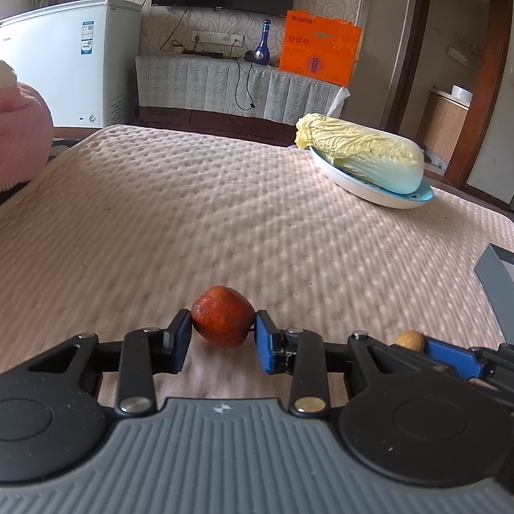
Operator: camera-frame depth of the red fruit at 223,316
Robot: 13.8 centimeters, roughly.
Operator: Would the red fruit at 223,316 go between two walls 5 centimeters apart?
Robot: Yep
